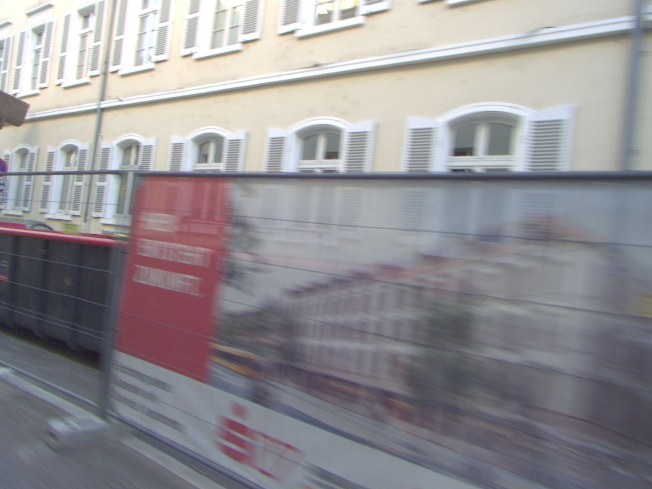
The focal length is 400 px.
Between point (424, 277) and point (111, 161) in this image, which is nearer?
point (424, 277)

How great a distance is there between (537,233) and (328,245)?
97 cm

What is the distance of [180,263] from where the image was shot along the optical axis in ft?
8.79

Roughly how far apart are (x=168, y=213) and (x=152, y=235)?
213 millimetres

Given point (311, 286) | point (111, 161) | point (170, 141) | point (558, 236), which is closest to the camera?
point (558, 236)

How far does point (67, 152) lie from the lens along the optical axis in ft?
39.3

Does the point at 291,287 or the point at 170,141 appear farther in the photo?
the point at 170,141

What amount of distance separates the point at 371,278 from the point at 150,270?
1664 mm

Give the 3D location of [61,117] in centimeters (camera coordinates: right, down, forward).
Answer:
(-811, -375, 1195)

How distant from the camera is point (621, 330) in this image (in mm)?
1575

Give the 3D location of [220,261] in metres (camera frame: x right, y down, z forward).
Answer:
(-0.68, 0.11, 2.52)

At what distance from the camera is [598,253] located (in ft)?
5.35

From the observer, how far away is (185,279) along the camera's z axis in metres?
2.64

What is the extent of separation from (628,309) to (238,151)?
7.74 m

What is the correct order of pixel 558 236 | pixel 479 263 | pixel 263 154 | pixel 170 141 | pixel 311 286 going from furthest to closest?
1. pixel 170 141
2. pixel 263 154
3. pixel 311 286
4. pixel 479 263
5. pixel 558 236

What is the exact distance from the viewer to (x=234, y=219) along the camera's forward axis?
97.7 inches

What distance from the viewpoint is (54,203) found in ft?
38.9

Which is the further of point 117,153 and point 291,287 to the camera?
point 117,153

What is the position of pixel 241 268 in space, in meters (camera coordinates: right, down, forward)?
(-0.52, 0.14, 2.45)

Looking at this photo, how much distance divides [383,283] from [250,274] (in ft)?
2.80

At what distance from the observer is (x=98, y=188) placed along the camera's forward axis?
34.8 ft

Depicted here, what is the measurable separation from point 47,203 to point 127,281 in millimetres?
11374

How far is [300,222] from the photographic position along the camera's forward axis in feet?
7.38
